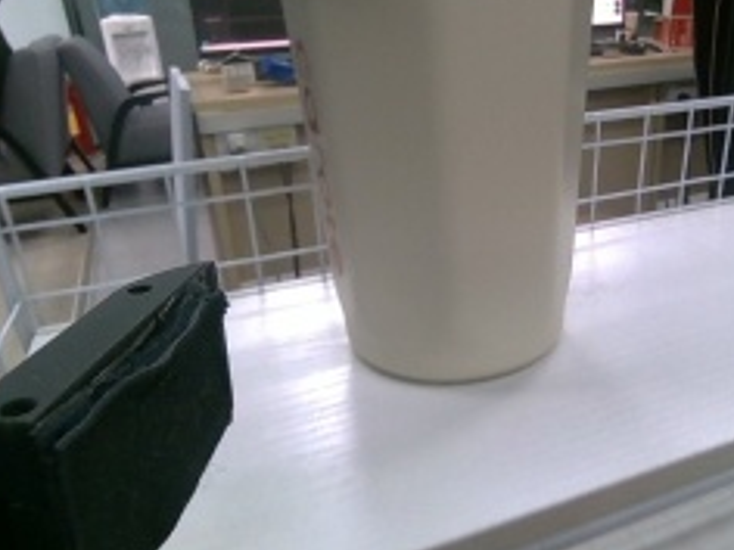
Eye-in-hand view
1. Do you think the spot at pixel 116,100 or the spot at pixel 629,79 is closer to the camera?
The spot at pixel 629,79
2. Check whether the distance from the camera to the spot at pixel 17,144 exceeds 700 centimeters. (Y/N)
N
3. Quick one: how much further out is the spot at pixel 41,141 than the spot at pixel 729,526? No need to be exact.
Around 277 centimeters
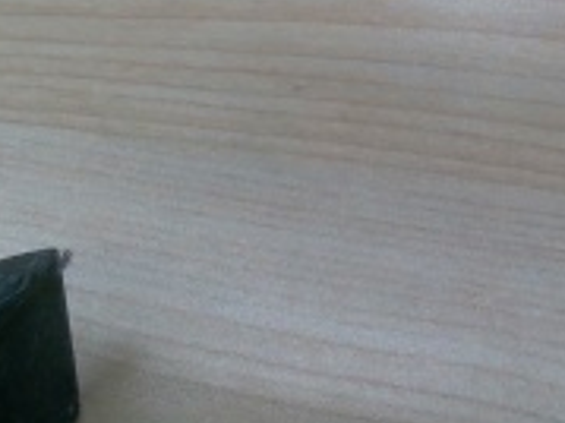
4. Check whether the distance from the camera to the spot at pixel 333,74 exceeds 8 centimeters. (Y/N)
Y
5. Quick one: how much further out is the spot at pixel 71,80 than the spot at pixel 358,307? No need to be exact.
Around 3 centimeters
